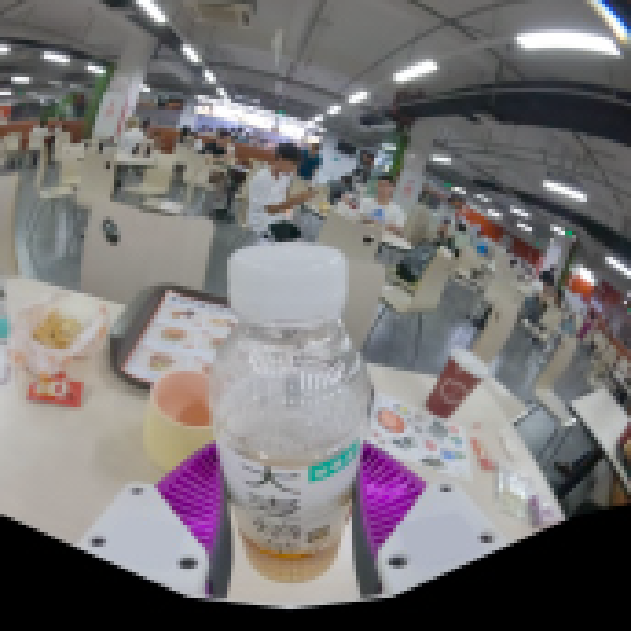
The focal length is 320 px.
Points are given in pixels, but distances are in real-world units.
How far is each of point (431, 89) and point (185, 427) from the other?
20.924ft

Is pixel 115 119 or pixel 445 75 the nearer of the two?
pixel 445 75

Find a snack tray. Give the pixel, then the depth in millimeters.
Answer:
(56, 350), 325 millimeters

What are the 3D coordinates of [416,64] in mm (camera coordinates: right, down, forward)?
(1360, -3166, 2937)

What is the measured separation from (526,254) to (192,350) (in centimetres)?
857.1

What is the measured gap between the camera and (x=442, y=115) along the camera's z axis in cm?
466.1

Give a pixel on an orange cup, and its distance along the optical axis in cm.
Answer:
[181,409], 33.8 cm

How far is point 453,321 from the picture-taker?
161.94 inches

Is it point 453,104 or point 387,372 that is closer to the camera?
point 387,372

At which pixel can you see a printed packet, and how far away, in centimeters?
(56, 390), 30.0 centimeters

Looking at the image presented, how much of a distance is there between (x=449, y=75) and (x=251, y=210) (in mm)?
4137

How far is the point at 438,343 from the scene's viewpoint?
3250 millimetres

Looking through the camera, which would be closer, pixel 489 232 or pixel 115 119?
pixel 115 119

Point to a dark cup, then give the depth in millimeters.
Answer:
(453, 387), 553 millimeters

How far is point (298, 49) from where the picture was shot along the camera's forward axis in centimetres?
427.2

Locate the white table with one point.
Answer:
[27,442]

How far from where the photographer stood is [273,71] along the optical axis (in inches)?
211.01

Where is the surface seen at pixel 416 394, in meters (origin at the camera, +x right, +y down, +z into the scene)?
(0.210, 0.161, 0.626)

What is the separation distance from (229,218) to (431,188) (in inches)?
203.05

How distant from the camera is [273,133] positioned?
698.9cm

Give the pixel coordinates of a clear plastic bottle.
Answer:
(287,405)

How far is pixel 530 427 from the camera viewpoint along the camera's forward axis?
7.604ft

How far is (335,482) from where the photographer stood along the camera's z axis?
0.10 m
